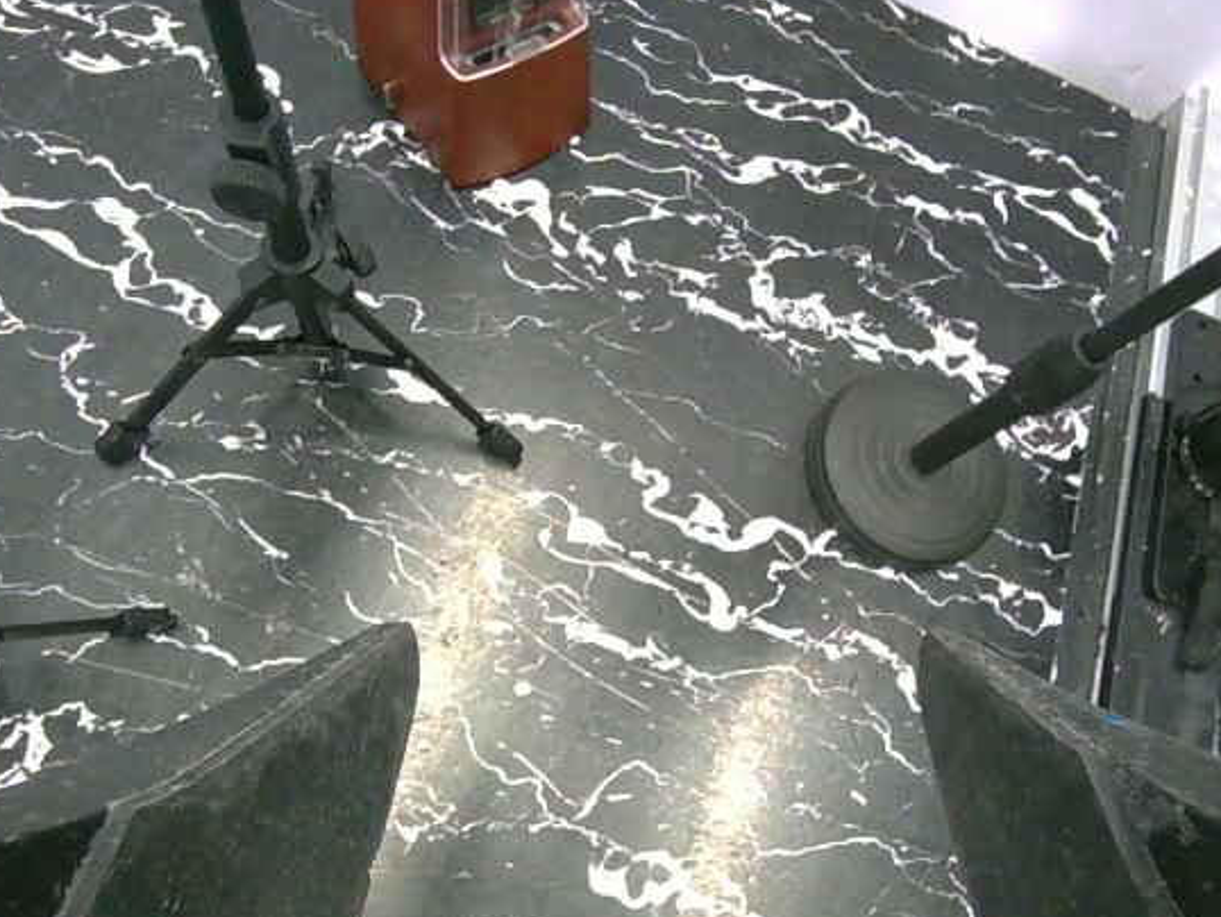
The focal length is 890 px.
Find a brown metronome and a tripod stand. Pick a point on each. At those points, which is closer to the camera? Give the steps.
Brown metronome: pixel (480, 69), depth: about 41.7 cm
Tripod stand: pixel (257, 182), depth: about 27.1 cm
Compare the depths: 27.1 < 41.7
Closer to the camera: tripod stand
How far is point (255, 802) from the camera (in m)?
0.093
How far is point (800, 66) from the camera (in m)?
0.548
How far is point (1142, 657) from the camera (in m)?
0.483
